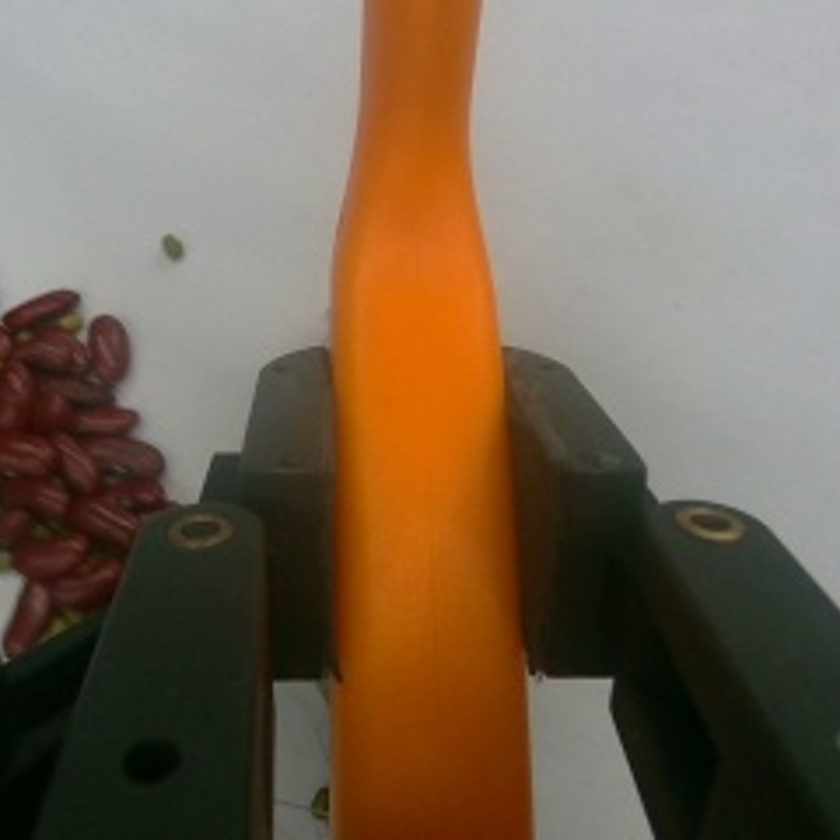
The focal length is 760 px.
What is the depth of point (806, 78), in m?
0.216
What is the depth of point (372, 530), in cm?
8.5
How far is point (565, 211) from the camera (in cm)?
19.2
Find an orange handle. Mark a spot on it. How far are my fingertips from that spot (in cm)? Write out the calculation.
Where the fingertips would meet: at (411, 478), depth ≈ 11.2 cm
Orange handle: at (428, 691), depth ≈ 8.1 cm
Forward = object depth − fingertip depth = 8.1 − 11.2 = -3.1 cm
Right of the fingertips ≈ -0.1 cm
Down from the fingertips ≈ 2.0 cm
Distance = √(forward² + right² + down²) = √((-3.1)² + (-0.1)² + 2.0²) = 3.7 cm
